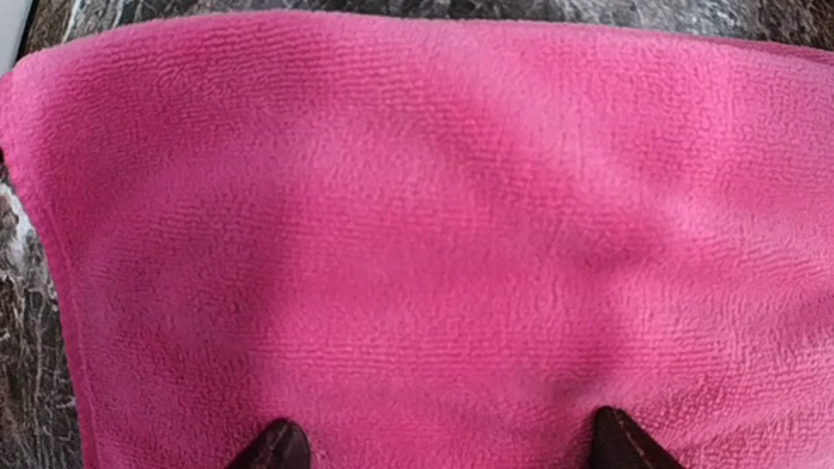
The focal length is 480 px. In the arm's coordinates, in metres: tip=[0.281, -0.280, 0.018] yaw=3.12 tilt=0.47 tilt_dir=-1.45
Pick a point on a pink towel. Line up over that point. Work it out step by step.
Pink towel: pixel (424, 241)
Spot straight below the gripper: (449, 441)
Gap right in the image ≈ -0.004 m
Gap up in the image ≈ 0.044 m
Image right, in the arm's axes = (cos(yaw), sin(yaw)) = (cos(3.12), sin(3.12)) = (-1.000, 0.022)
Image up, in the arm's axes = (-sin(yaw), cos(yaw)) = (-0.022, -1.000)
Move = gap right × image right + gap up × image up = -0.004 × (-1.000, 0.022) + 0.044 × (-0.022, -1.000) = (0.003, -0.044) m
Goal = tip + move = (0.281, -0.280) + (0.003, -0.044) = (0.284, -0.324) m
Length of the move = √(0.003² + (-0.044)²) = 0.044 m
Lined up to begin with (within 0.02 m)? 0.044 ≥ 0.02, so no
